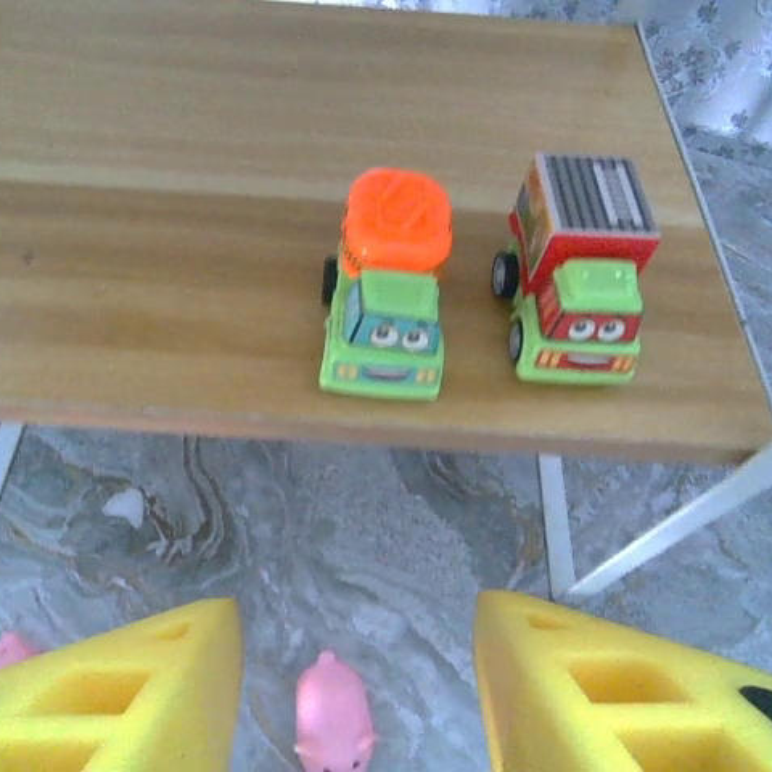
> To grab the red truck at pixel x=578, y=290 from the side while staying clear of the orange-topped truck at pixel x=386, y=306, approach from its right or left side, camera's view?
right
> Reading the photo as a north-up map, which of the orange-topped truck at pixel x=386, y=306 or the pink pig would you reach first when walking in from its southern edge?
the pink pig
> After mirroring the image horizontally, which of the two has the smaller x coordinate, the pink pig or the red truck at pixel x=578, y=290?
the red truck
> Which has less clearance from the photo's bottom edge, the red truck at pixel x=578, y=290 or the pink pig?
the pink pig
